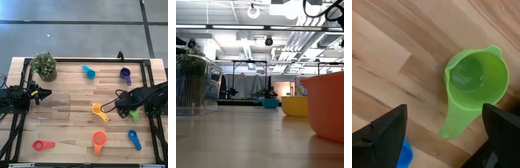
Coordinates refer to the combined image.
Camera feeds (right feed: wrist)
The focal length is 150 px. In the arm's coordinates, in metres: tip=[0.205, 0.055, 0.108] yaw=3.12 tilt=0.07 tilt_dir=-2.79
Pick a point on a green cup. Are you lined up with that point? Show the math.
Green cup: at (476, 81)
Going straight down, the gripper lands at: (434, 68)
Offset right in the picture ≈ 0.066 m
Offset up in the picture ≈ -0.022 m
Picture right, in the arm's axes = (cos(yaw), sin(yaw)) = (cos(3.12), sin(3.12)) = (-1.000, 0.022)
Picture up, in the arm's axes = (-sin(yaw), cos(yaw)) = (-0.022, -1.000)
Move = offset right × picture right + offset up × picture up = 0.066 × (-1.000, 0.022) + (-0.022) × (-0.022, -1.000) = (-0.066, 0.023) m
Target = tip + move = (0.205, 0.055) + (-0.066, 0.023) = (0.139, 0.078) m
Distance to move = √((-0.066)² + 0.023²) = 0.070 m
Lined up (within 0.02 m)? 0.070 ≥ 0.02, so no
